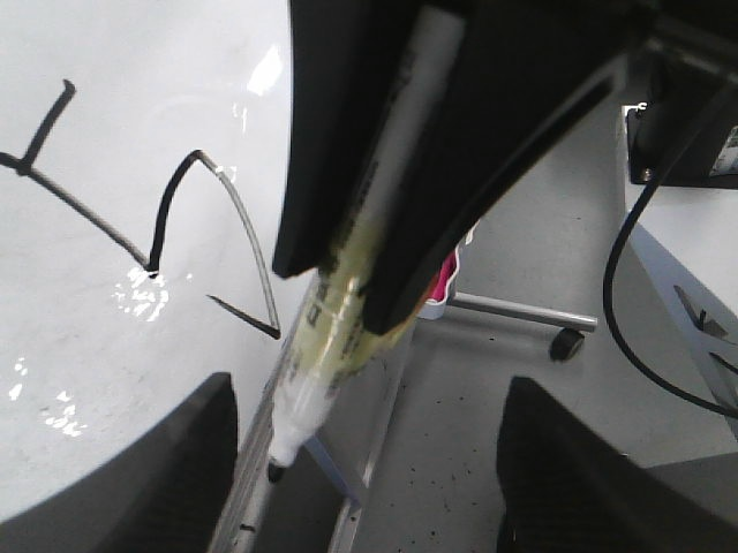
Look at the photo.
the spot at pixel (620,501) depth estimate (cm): 7
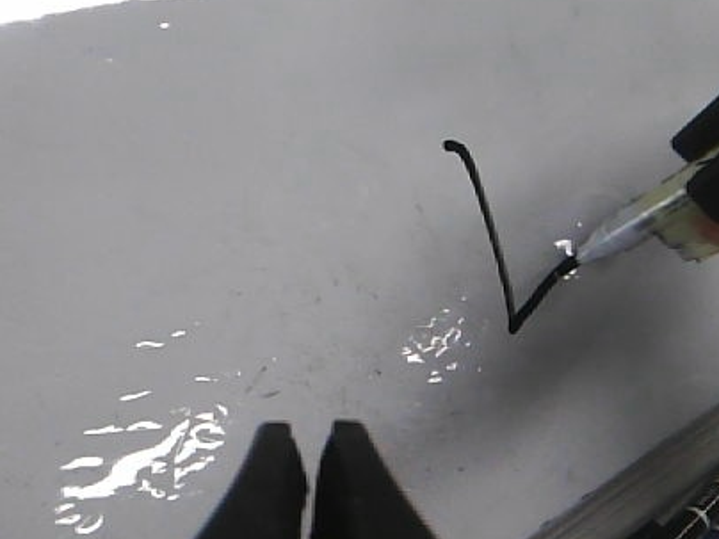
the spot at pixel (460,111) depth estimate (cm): 33
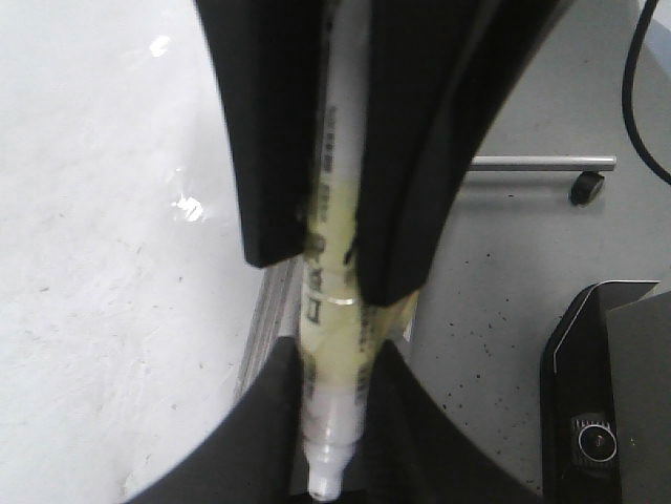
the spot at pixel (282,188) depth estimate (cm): 9
